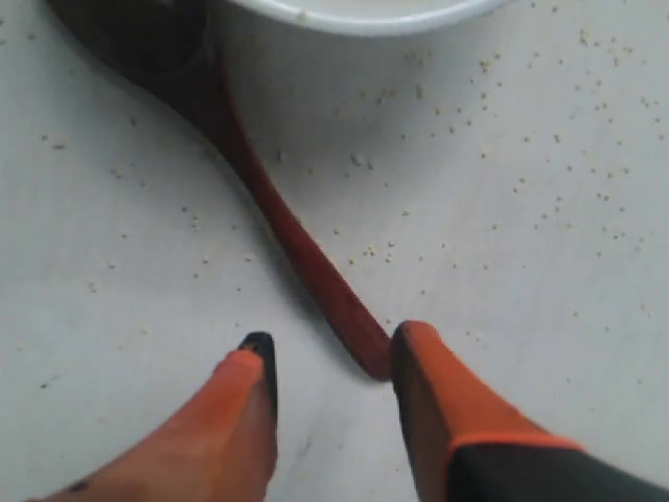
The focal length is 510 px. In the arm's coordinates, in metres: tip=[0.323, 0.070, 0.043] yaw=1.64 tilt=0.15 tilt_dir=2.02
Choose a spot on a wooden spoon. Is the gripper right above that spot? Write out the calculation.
Wooden spoon: at (161, 44)
Going straight down, the gripper lands at: (312, 284)
Gap right in the picture ≈ -0.043 m
Gap up in the picture ≈ 0.072 m
Picture right, in the arm's axes = (cos(yaw), sin(yaw)) = (cos(1.64), sin(1.64)) = (-0.069, 0.998)
Picture up, in the arm's axes = (-sin(yaw), cos(yaw)) = (-0.998, -0.069)
Move = gap right × picture right + gap up × picture up = -0.043 × (-0.069, 0.998) + 0.072 × (-0.998, -0.069) = (-0.069, -0.048) m
New position = tip + move = (0.323, 0.070) + (-0.069, -0.048) = (0.254, 0.022) m
Distance to move = √((-0.069)² + (-0.048)²) = 0.084 m
Lined up (within 0.02 m)? 0.084 ≥ 0.02, so no
